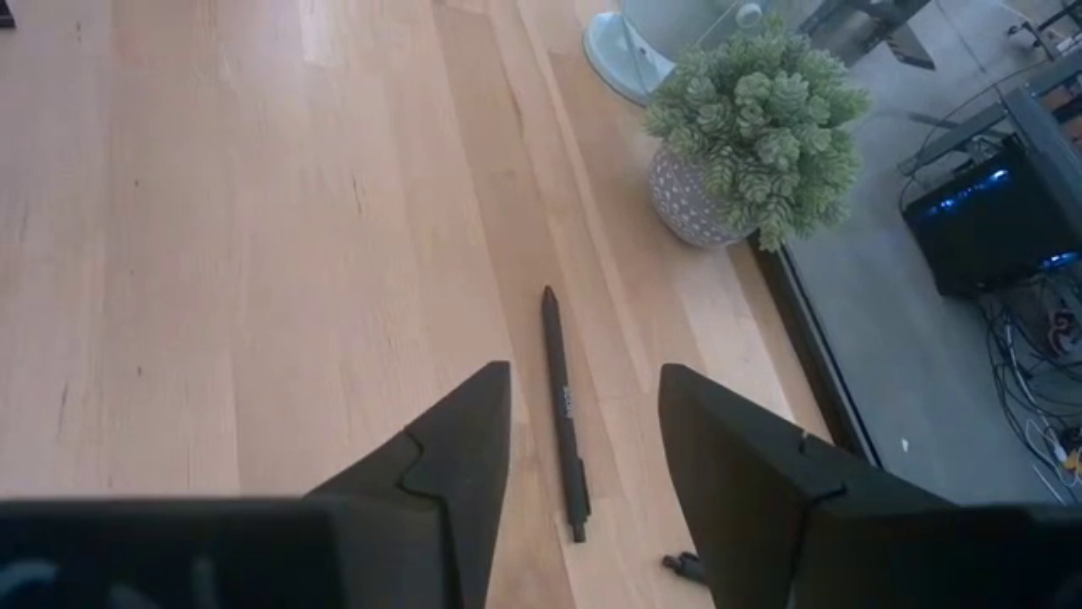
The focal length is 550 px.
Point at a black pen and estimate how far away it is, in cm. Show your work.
Location: (572, 467)
Edge pixels: (547, 286), (582, 541)
Size in the image = sqrt((582 - 547)^2 + (541 - 286)^2) = 257 px
Physical size ≈ 14.4 cm
Depth = focal length * physical size / size in the image = 550 * 14.4 / 257 = 30.8 cm
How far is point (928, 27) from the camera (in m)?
3.576
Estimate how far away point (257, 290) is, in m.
0.262
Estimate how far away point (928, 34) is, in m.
3.529
